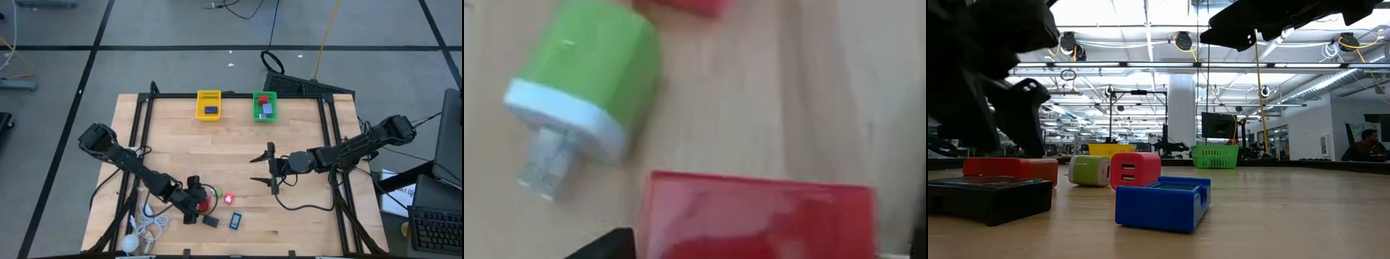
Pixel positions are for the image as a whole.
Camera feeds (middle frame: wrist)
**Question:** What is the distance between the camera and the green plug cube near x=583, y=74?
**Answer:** The camera is 0.127 m from the green plug cube near x=583, y=74.

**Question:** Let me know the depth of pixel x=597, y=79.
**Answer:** That's 0.127 m.

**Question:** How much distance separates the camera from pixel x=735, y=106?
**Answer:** I'd say 0.155 m.

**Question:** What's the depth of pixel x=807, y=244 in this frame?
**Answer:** Looks like 0.115 m.

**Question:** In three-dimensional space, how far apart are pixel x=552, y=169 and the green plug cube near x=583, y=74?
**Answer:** It's about 0.032 m.

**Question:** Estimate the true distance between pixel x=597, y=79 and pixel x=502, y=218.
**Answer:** Approximately 0.052 m.

